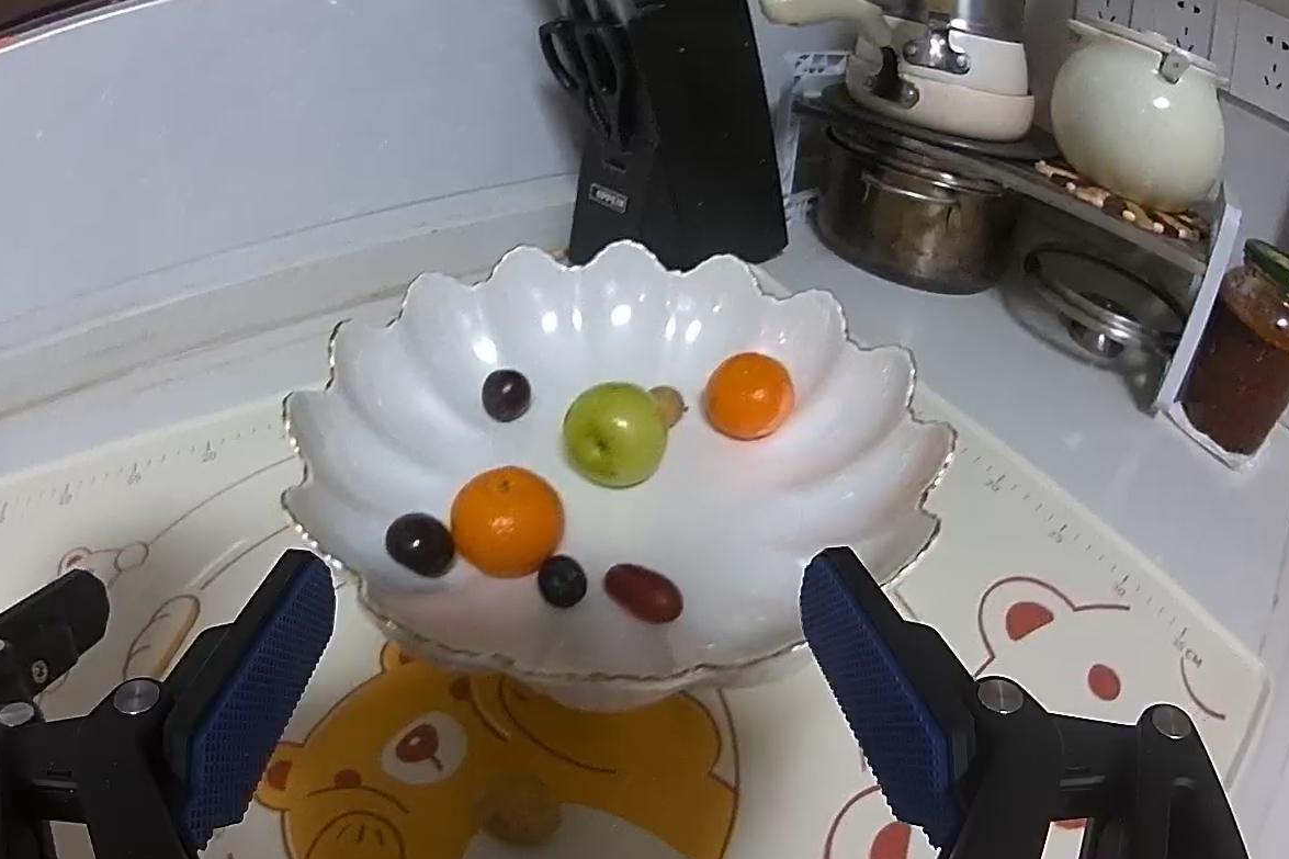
From where the picture was taken, the green apple seen at (x=613, y=428) is about 0.298 m away.
Between the white scalloped bowl seen at (x=730, y=517) and the black knife block seen at (x=687, y=180), the one that lies farther from the camera is the black knife block.
A grasp on the green apple seen at (x=613, y=428) requires a jaw opening of about 0.047 m.
